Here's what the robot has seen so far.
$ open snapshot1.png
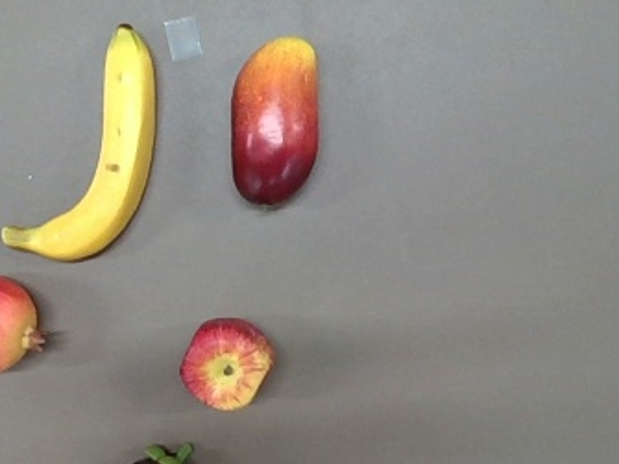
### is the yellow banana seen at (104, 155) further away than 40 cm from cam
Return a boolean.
True

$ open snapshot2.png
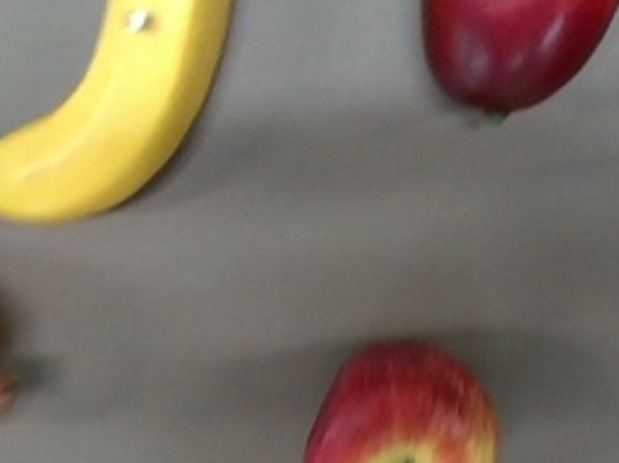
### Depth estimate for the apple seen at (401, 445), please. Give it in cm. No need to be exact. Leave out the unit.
31

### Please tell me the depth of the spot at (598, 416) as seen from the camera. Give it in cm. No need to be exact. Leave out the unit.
37

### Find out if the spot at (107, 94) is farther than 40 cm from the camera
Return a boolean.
False

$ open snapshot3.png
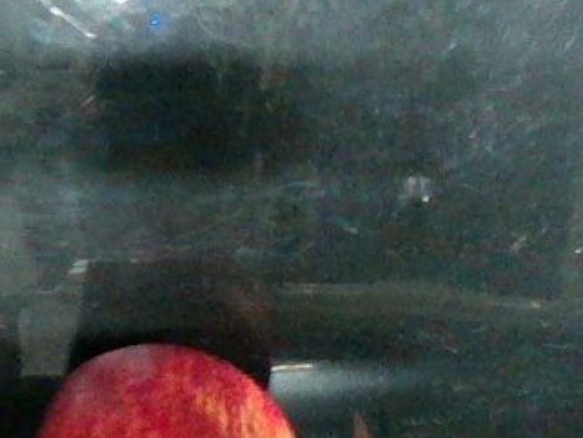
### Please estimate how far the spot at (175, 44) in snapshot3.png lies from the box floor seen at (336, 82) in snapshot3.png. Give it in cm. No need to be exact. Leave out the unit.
4

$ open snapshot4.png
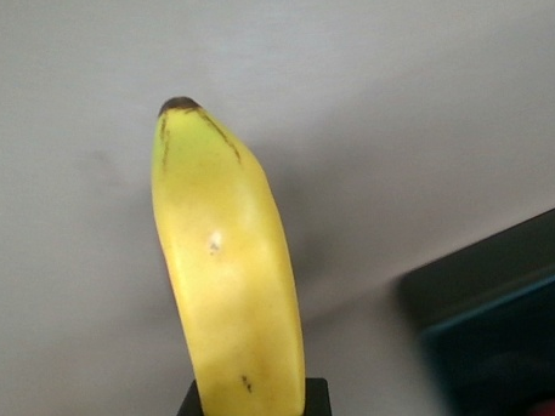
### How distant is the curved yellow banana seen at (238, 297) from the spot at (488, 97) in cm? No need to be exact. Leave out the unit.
28

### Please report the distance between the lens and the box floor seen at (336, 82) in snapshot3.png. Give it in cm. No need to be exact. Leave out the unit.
18

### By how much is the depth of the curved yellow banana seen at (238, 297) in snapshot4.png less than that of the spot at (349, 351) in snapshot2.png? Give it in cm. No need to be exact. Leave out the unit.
24

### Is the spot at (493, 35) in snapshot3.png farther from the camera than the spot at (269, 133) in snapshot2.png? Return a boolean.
False

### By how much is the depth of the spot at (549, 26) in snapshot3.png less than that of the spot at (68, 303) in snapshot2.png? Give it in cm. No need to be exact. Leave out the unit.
19

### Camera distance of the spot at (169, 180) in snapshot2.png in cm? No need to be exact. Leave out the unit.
35

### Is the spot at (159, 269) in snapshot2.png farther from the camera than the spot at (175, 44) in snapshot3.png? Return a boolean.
True

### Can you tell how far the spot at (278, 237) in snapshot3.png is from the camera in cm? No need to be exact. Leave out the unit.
20

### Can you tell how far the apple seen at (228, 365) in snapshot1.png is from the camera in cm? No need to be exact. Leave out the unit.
52

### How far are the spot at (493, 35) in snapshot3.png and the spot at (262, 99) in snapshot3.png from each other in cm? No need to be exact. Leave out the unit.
6

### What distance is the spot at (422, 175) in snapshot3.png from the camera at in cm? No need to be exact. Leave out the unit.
20

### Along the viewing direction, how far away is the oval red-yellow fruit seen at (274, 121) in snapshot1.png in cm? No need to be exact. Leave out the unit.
51

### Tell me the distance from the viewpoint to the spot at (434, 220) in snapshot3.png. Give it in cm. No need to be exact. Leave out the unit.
20

